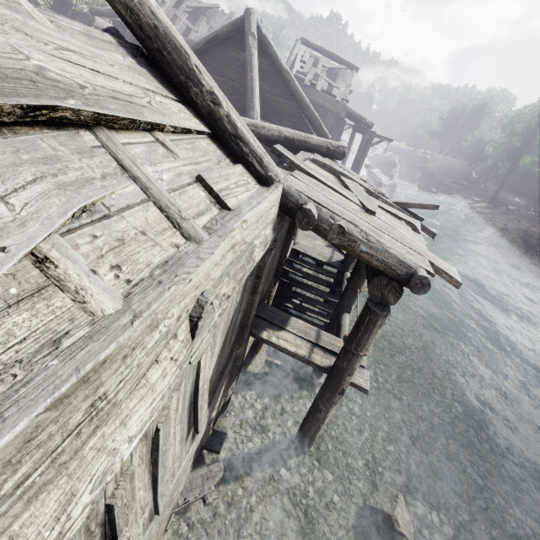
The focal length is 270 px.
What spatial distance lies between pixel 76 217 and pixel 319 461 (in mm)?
7318

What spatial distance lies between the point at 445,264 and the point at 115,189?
5.03 meters

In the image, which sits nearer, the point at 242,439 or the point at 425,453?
the point at 242,439

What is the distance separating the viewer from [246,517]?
17.0ft

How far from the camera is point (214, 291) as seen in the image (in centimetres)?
215

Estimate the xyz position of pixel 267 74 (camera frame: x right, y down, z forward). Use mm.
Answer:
(-85, -7833, 10828)

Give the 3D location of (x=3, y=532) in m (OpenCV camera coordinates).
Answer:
(-0.89, 0.88, 0.90)

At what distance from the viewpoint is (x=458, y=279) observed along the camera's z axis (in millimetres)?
4473

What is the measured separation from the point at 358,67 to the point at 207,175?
2470 centimetres

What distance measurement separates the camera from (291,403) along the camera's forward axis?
7371mm

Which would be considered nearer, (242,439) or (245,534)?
(245,534)

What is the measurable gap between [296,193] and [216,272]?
2.17 metres

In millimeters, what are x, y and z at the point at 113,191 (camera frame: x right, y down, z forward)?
(-962, -485, 1660)

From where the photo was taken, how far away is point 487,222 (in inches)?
1140

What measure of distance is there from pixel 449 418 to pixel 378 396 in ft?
7.73

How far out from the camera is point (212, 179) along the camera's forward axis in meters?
2.59

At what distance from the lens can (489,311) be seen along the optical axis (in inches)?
586

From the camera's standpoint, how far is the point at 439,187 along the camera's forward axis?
41.4 m

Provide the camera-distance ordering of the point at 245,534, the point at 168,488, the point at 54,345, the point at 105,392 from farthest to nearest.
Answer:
the point at 245,534 > the point at 168,488 > the point at 105,392 > the point at 54,345

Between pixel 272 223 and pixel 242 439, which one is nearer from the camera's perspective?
pixel 272 223

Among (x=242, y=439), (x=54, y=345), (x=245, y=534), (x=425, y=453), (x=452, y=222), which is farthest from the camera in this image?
(x=452, y=222)

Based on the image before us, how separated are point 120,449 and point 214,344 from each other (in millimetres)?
1873

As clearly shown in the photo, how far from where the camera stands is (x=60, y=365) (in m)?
1.03
